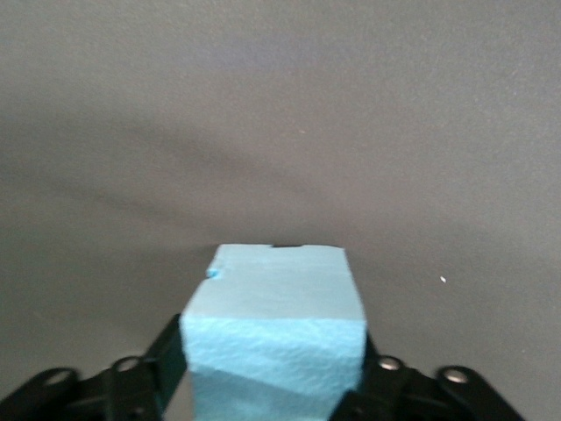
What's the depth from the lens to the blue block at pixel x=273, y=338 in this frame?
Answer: 10.9 centimeters
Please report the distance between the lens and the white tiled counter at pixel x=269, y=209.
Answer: Not found
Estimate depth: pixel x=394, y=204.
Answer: 16.0 centimeters
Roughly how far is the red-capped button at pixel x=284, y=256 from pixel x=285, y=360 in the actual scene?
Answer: Not in the image
